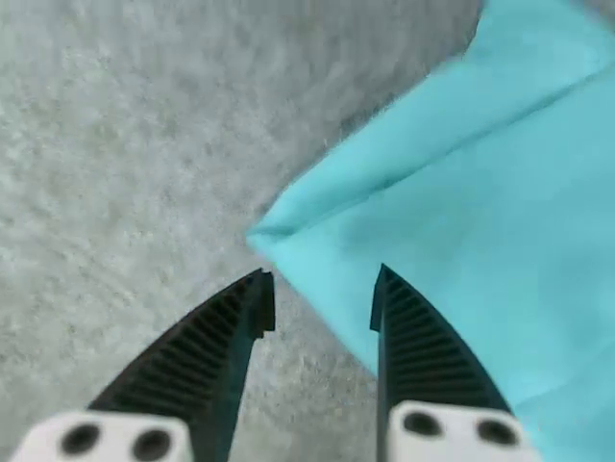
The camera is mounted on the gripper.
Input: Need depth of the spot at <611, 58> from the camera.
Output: 5.8 in
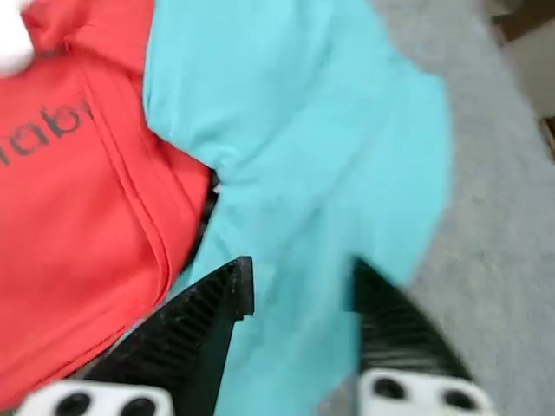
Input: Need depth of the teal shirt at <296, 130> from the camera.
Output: 8.5 in
